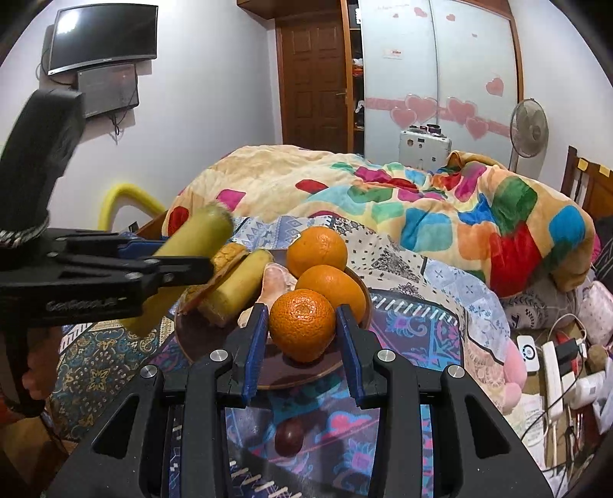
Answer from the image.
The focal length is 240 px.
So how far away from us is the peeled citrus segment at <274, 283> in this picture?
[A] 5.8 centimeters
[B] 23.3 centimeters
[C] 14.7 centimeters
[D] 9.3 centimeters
B
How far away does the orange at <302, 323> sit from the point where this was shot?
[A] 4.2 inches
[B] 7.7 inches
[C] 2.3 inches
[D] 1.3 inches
A
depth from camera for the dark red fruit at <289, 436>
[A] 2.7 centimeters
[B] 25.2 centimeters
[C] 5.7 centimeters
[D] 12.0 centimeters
D
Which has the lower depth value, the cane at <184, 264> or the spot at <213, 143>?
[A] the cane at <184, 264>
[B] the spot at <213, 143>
A
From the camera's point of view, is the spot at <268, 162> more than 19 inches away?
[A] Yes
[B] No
A
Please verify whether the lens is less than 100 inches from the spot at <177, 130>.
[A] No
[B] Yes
B
